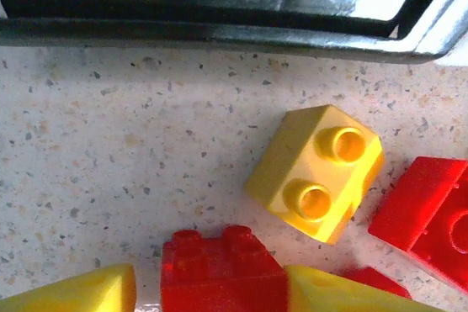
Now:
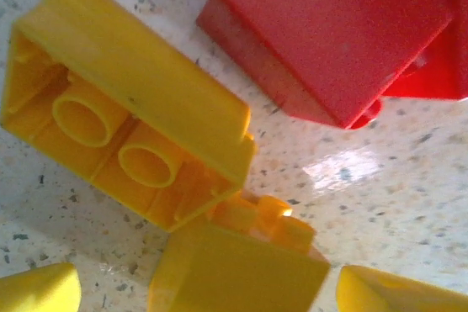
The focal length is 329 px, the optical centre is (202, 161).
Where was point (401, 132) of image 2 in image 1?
out of view
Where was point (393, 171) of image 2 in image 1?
out of view
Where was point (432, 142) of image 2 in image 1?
out of view
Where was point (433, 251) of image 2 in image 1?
out of view
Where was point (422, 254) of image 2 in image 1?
out of view
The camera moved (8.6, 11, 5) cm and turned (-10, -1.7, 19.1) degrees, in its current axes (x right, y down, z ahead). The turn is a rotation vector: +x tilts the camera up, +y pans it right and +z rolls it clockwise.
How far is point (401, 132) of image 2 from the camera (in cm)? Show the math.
Same point in image 1: out of view, so can't triangulate
Depth ~ 10.3 cm
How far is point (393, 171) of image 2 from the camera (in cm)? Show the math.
Same point in image 1: out of view, so can't triangulate
Depth ~ 10.6 cm
